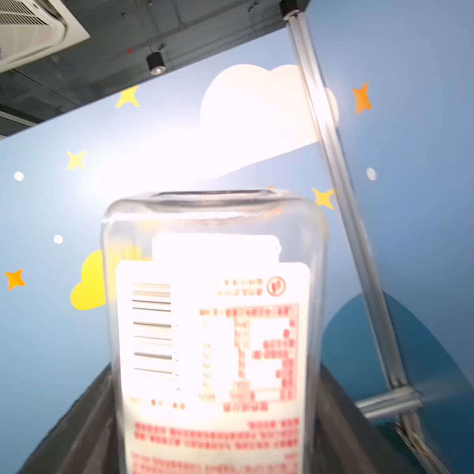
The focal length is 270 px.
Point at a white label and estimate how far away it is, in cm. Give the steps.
Location: (214, 321)
Opposite edges: (120, 365), (305, 365)
Apparent size = 305 - 120 = 185 px
Real size ≈ 5.1 cm
Depth = focal length × real size / apparent size = 270 × 5.1 / 185 = 7.4 cm
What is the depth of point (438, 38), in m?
0.316
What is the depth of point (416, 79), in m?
0.361
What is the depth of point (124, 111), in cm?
62.9
